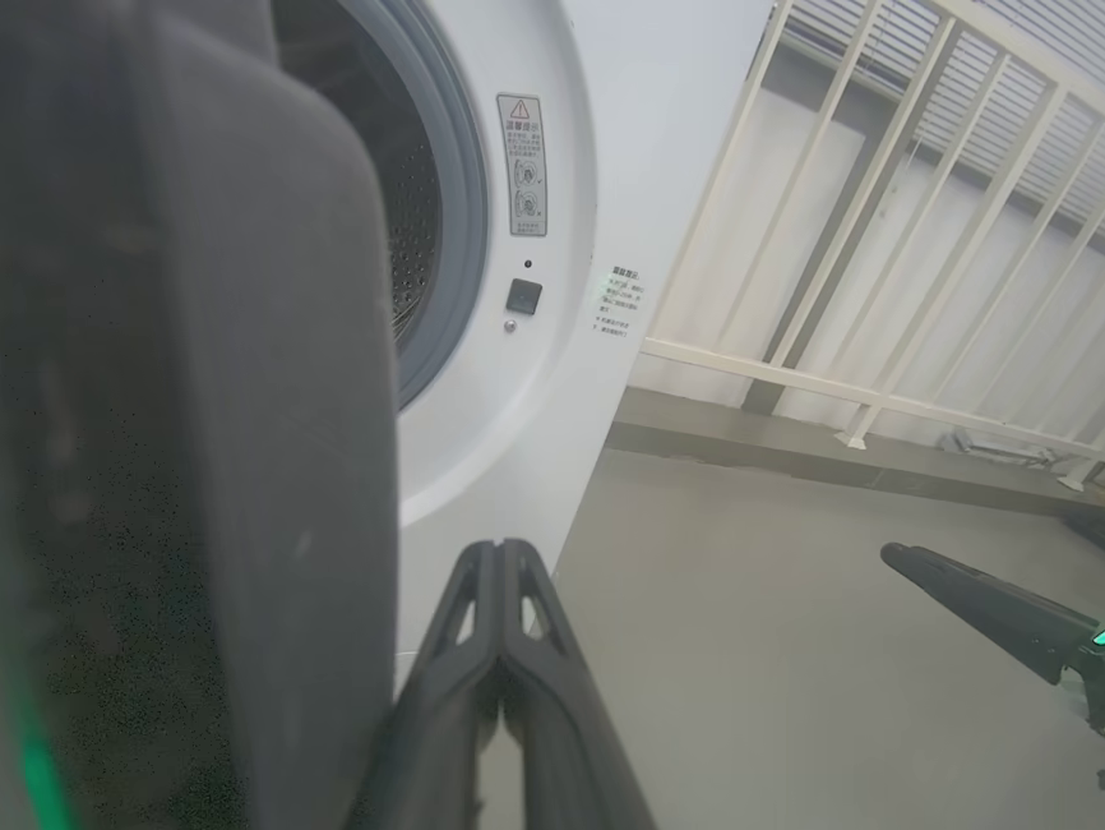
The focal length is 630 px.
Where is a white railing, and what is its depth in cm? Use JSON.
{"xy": [1017, 340], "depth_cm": 140.1}
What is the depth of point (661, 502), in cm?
120.8
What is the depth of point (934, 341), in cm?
137.4
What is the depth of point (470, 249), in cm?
40.0
